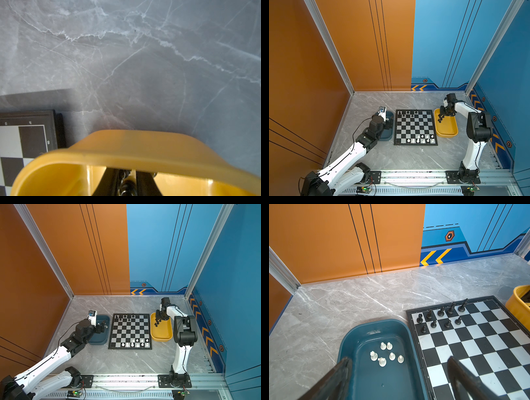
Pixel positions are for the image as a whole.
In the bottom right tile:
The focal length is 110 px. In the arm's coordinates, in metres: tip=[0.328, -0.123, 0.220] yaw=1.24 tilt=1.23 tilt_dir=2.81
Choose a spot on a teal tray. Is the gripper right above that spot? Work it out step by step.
Teal tray: pixel (375, 326)
Going straight down, the gripper lands at: (399, 393)
Offset right in the image ≈ -0.062 m
Offset up in the image ≈ 0.127 m
Image right, in the arm's axes = (cos(yaw), sin(yaw)) = (cos(1.24), sin(1.24)) = (0.325, 0.946)
Image up, in the arm's axes = (-sin(yaw), cos(yaw)) = (-0.946, 0.325)
Move = offset right × image right + offset up × image up = -0.062 × (0.325, 0.946) + 0.127 × (-0.946, 0.325) = (-0.140, -0.017) m
Goal = tip + move = (0.328, -0.123) + (-0.140, -0.017) = (0.188, -0.140) m
Length of the move = √((-0.140)² + (-0.017)²) = 0.141 m
Lined up (within 0.02 m)? 0.141 ≥ 0.02, so no
